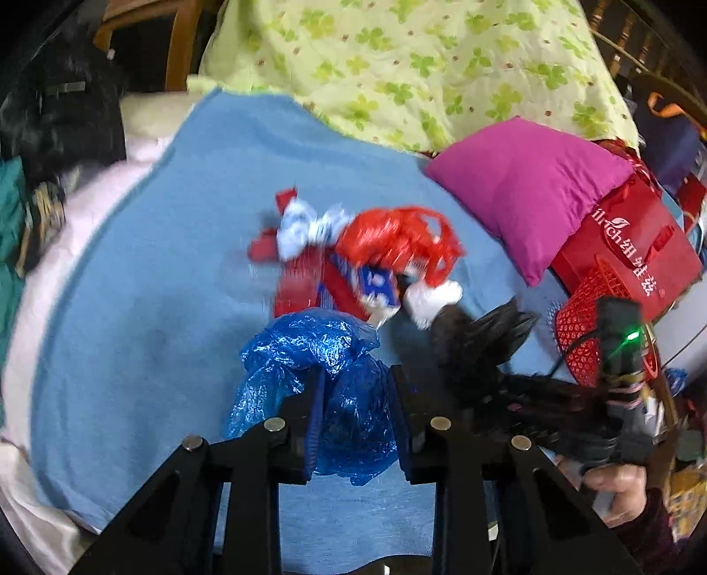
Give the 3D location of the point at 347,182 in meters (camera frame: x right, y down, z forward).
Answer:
(-0.007, -0.198, 0.416)

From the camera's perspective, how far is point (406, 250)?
0.22 m

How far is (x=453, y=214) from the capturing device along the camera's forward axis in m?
0.44

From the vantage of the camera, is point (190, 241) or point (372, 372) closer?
point (372, 372)

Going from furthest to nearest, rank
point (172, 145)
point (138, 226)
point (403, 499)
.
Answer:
point (172, 145) → point (138, 226) → point (403, 499)

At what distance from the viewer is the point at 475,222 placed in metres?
0.45

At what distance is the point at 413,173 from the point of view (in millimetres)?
531

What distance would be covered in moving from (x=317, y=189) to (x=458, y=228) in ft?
0.77

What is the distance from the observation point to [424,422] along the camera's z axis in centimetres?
7.8

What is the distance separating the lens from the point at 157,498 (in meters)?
0.04

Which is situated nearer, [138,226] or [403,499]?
[403,499]

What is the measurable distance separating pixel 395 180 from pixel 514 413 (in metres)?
0.45

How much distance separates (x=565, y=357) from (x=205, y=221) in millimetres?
530

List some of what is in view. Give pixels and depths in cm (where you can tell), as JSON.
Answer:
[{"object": "magenta pillow", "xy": [526, 190], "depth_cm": 36.8}, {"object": "white paper wad", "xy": [431, 299], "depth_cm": 24.7}, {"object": "blue-and-white carton", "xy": [376, 285], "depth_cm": 21.6}, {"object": "crumpled blue plastic bag", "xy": [349, 394], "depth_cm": 10.9}, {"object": "red plastic bag", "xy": [398, 239], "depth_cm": 21.6}, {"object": "red mesh basket", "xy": [583, 327]}]

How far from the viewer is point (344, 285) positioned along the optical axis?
8.89 inches

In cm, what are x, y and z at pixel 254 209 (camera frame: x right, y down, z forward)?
(-12.4, -11.9, 31.5)

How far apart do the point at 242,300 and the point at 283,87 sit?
29.69 inches

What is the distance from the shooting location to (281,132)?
17.68 inches
